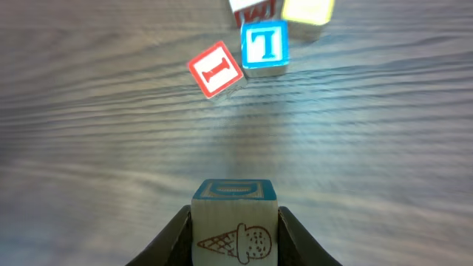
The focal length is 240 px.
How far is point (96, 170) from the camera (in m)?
0.21
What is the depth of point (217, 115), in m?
0.19
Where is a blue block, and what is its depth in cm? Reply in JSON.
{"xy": [217, 189], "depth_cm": 10.1}
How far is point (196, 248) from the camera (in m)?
0.09
